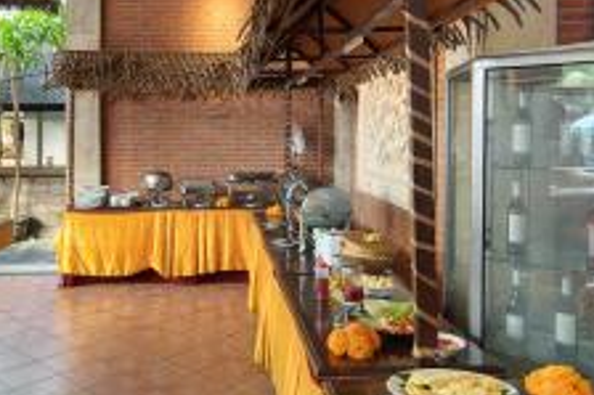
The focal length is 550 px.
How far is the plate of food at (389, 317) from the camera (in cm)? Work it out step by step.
Edge pixels: (365, 315), (415, 315)
Real size ≈ 19.7 cm
Size in the image = 415 - 365 = 50 px
Depth = focal length × real size / size in the image = 550 × 19.7 / 50 = 216.7 cm
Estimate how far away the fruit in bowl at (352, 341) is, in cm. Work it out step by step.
Edge pixels: (325, 341), (381, 341)
Real size ≈ 19.9 cm
Size in the image = 381 - 325 = 56 px
Depth = focal length × real size / size in the image = 550 × 19.9 / 56 = 195.4 cm
